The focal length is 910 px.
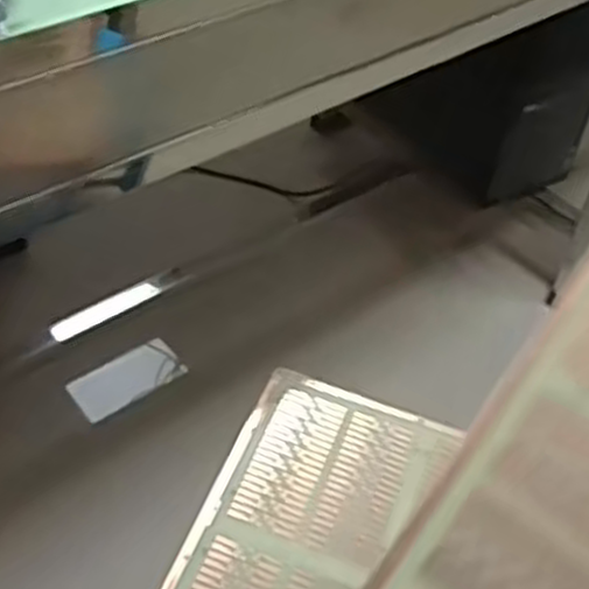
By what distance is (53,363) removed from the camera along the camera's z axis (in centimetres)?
123.5

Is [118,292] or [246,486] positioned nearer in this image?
[246,486]

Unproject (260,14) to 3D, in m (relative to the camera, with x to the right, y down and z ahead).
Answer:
(-0.024, -0.195, 0.624)

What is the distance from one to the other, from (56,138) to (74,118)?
0.017 metres

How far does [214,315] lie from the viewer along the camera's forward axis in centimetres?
133.9

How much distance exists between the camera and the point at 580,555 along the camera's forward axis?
0.355m

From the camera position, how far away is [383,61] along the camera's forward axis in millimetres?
737

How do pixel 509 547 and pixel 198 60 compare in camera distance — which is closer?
pixel 509 547

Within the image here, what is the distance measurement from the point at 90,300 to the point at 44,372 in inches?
4.78

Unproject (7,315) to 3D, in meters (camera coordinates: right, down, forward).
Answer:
(-0.385, 0.028, 1.223)

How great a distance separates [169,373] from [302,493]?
0.753 m

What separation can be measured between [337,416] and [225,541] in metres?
0.117

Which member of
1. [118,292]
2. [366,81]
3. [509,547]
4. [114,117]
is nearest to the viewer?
[509,547]

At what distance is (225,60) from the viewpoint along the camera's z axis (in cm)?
63.3

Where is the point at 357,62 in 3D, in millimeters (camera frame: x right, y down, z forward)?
(50, -184, 713)

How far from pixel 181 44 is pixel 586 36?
809mm

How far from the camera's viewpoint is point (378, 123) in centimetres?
166.8

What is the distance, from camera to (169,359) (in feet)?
4.296

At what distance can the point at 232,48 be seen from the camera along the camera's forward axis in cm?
62.9

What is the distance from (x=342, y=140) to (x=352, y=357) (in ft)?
1.607

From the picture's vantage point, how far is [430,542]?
0.357m

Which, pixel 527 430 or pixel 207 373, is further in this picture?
pixel 207 373

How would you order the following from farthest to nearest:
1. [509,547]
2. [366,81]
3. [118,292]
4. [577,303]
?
[118,292], [366,81], [577,303], [509,547]
